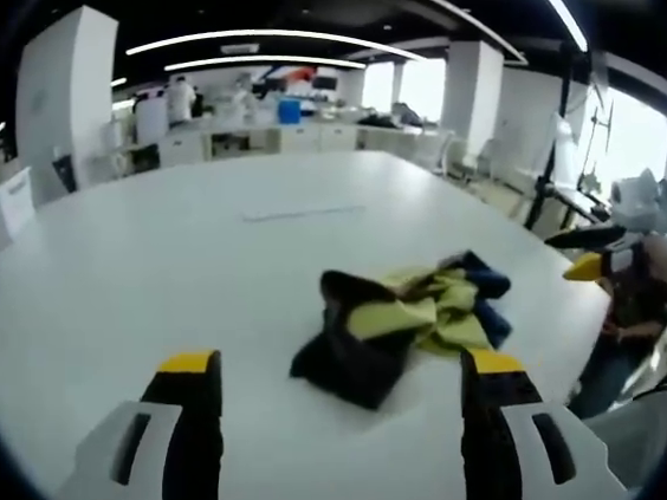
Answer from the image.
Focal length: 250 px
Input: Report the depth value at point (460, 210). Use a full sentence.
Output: Point (460, 210) sits 645 mm from the camera.
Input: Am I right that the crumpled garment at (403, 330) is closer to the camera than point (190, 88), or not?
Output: Yes.
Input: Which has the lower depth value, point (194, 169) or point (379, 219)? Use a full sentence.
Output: Weighing point (194, 169) against point (379, 219) for camera distance, the nearer is point (379, 219).
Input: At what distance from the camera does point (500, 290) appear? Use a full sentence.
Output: Seen from the camera, point (500, 290) lies at a depth of 312 mm.
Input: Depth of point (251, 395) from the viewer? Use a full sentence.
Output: The image puts point (251, 395) at a depth of 208 mm.
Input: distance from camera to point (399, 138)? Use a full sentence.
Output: The distance between the lens and point (399, 138) is 2776 mm.
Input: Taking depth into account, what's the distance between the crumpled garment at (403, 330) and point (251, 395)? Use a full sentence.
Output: Measured in 3D, the distance from the crumpled garment at (403, 330) to point (251, 395) is 169 mm.
